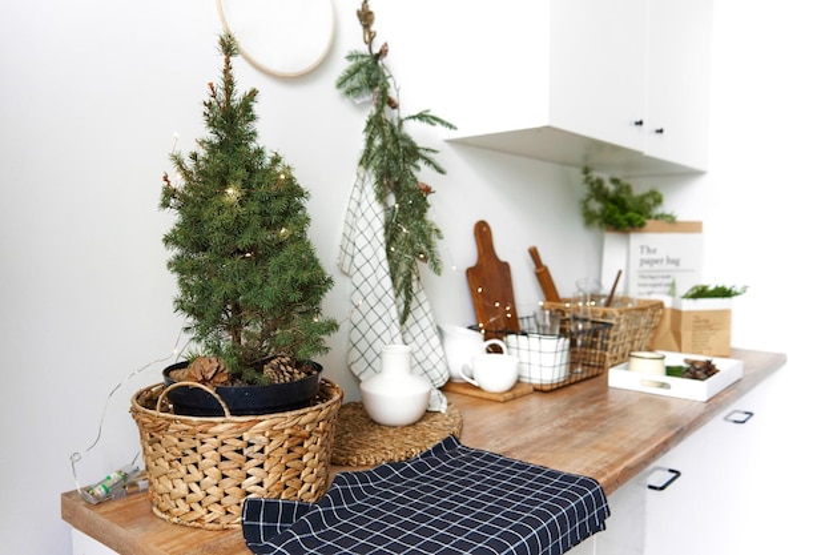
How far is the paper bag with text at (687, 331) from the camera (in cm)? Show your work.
Opposite edges: (654, 335), (731, 335)
True span ≈ 23.5 cm
Apparent span = 731 − 654 = 77 px
Focal length ≈ 600 px
Distance from the camera = focal length × true span ÷ apparent span = 600 × 23.5 ÷ 77 = 183.1 cm
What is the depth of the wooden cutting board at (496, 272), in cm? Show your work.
Opposite edges: (479, 220), (499, 337)
True span ≈ 32.0 cm
Apparent span = √((499 − 479)² + (337 − 220)²) = 119 px
Distance from the camera = focal length × true span ÷ apparent span = 600 × 32.0 ÷ 119 = 161.3 cm
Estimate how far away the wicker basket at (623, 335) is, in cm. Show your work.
Opposite edges: (541, 307), (665, 311)
True span ≈ 35.0 cm
Apparent span = √((665 − 541)² + (311 − 307)²) = 124 px
Distance from the camera = focal length × true span ÷ apparent span = 600 × 35.0 ÷ 124 = 169.4 cm
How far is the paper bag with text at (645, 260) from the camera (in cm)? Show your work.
Opposite edges: (601, 260), (703, 260)
True span ≈ 34.9 cm
Apparent span = 703 − 601 = 102 px
Distance from the camera = focal length × true span ÷ apparent span = 600 × 34.9 ÷ 102 = 205.3 cm
